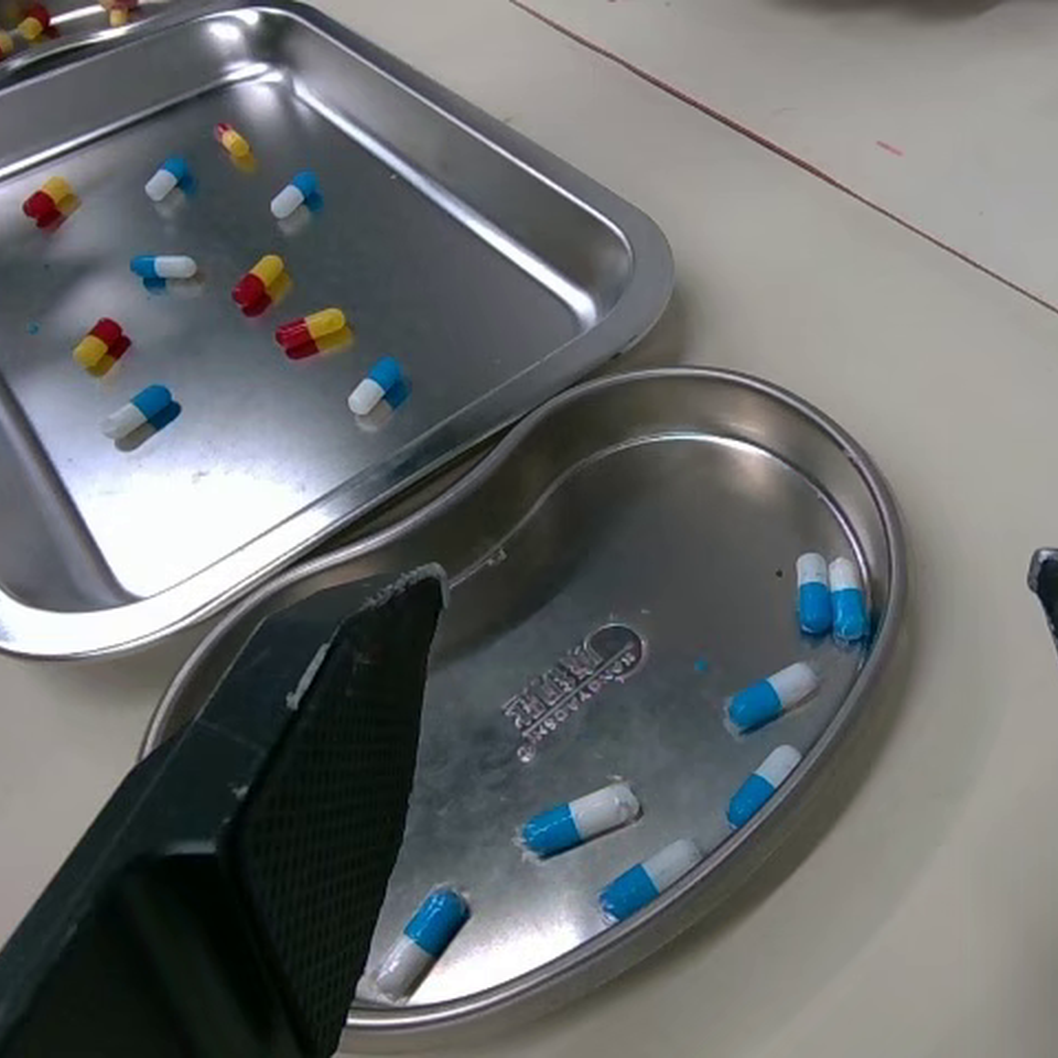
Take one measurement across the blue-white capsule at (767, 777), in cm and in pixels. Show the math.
Real size: about 2.0 cm
Endpoints: (728, 822), (794, 747)
Size in pixels = sqrt((794 - 728)^2 + (822 - 747)^2) = 100 px
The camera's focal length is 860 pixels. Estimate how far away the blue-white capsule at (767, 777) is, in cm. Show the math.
Depth = focal length * real size / size in pixels = 860 * 2.0 / 100 = 17.2 cm
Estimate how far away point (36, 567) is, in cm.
21.5
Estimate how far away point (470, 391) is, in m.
0.260
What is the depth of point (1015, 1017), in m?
0.151
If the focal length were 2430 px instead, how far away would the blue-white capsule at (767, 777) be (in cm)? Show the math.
Depth = focal length * real size / size in pixels = 2430 * 2.0 / 100 = 48.6 cm
